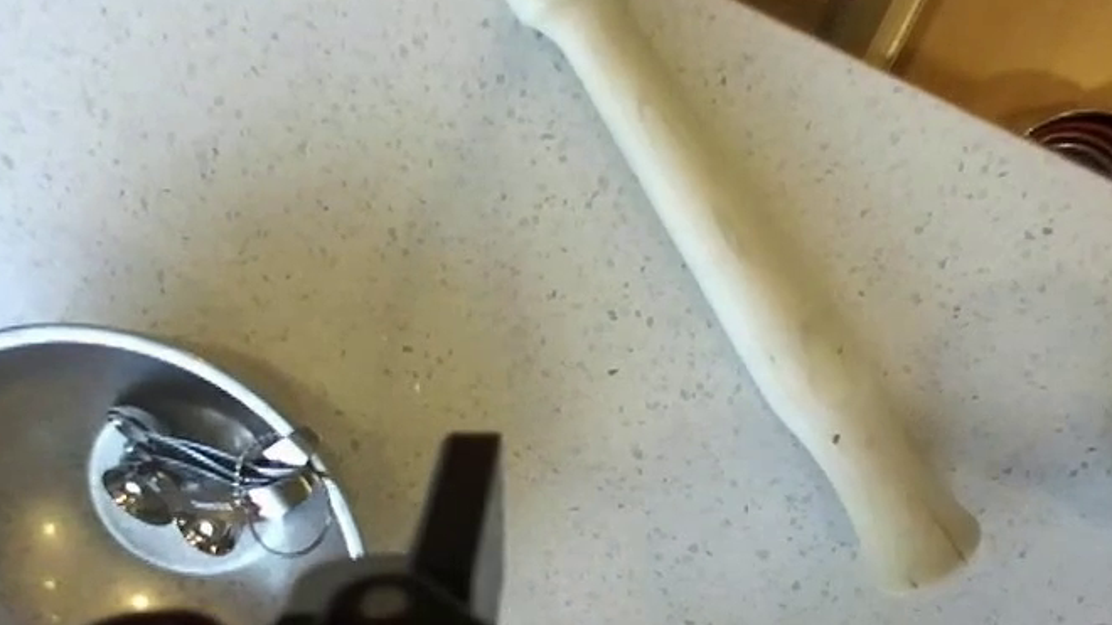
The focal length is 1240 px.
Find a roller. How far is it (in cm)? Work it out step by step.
Position in the image: (742, 265)
Edges: (696, 282), (782, 227)
Span in the image = sqrt((782 - 696)^2 + (282 - 227)^2) = 102 px
Real span ≈ 3.6 cm
Distance from the camera = focal length * real span / span in the image = 1240 * 3.6 / 102 = 43.8 cm
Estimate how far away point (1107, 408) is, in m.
0.480
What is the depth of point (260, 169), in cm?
46.8
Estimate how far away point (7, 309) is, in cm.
49.7
